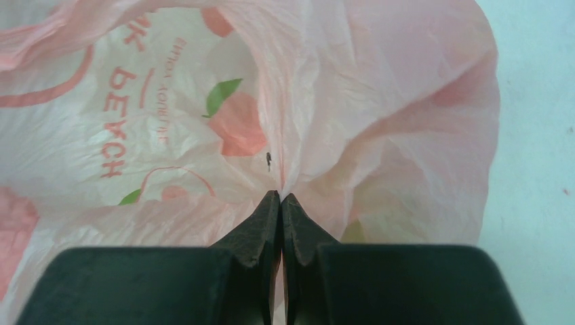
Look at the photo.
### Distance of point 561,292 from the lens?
Roughly 23.8 cm.

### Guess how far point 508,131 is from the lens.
Roughly 25.4 cm.

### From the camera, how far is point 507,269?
Roughly 24.4 cm.

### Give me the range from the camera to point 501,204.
Roughly 25.0 cm.

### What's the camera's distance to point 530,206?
Roughly 24.7 cm.

